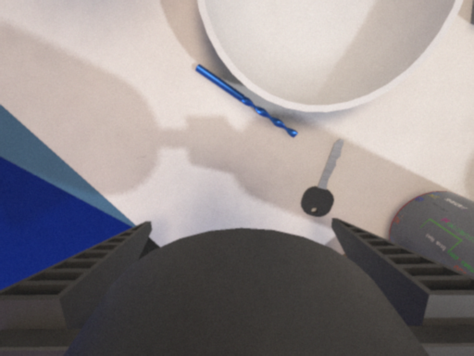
The gripper's vertical error to the drill bit at pixel column 242, row 98, expressed in its own frame, is 0.062 m up.
According to the wrist camera, the key at pixel column 320, row 192 sits relative to the claw's center line at 0.006 m up.
The separation between the fingertips and point column 82, row 3 measures 0.145 m.
I need to move sideways to line up with the key at pixel column 320, row 192, and the move is 0.050 m to the right.
Relative to the gripper, point column 199, row 193 is on the left.
Horizontally, point column 328, row 208 is offset from the gripper to the right.
Along the tool axis, point column 199, row 193 sits beyond the tool tip by 0.038 m.
